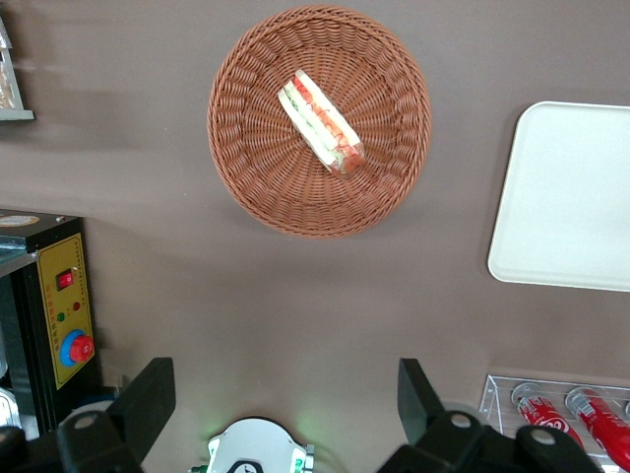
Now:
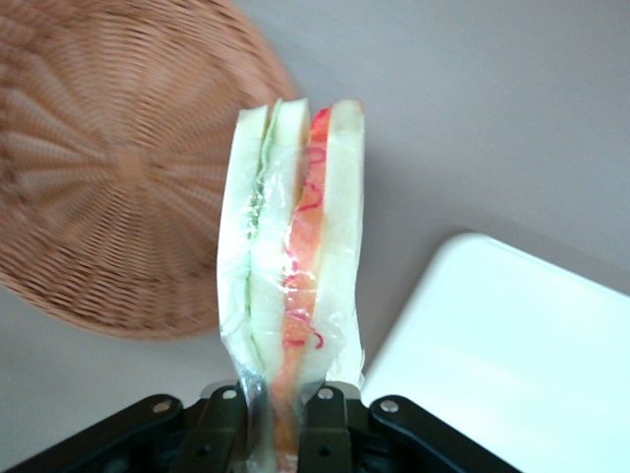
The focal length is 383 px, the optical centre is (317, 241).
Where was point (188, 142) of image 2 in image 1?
[346, 107]
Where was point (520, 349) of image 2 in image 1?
[598, 177]
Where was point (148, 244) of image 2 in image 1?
[334, 180]
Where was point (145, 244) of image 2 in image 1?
[332, 180]
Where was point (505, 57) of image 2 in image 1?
out of view
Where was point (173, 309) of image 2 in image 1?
[362, 211]
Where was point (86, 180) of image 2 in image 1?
[292, 151]
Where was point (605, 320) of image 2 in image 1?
out of view
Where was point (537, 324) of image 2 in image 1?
[604, 154]
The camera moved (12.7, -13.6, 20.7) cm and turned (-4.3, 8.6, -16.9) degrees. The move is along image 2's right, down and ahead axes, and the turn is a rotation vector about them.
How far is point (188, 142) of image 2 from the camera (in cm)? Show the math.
Match in image 1: (346, 107)
Lens distortion: small
With the camera's turn undone = (346, 107) rotated by (4.3, -8.6, 16.9) degrees = (332, 82)
Parallax in x = 332 - 188 = 144 px
Pixels from centre = 332 - 317 = 15 px
Depth = (focal length * move right - pixels from centre * move ahead) / parallax = (383 * 12.7 - 15 * 20.7) / 144 = (4864.1 - 310.5) / 144 = 4553.6 / 144 = 31.6 cm
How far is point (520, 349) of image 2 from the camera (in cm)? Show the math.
Match in image 1: (598, 177)
Lens distortion: small
With the camera's turn undone = (598, 177) rotated by (4.3, -8.6, 16.9) degrees = (530, 225)
Parallax in y = 225 - 349 = -124 px
Pixels from centre = 225 - 241 = -16 px
Depth = (focal length * move down - pixels from centre * move ahead) / parallax = (383 * (-13.6) - (-16) * 20.7) / (-124) = (-5208.8 - (-331.2)) / (-124) = -4877.6 / (-124) = 39.3 cm
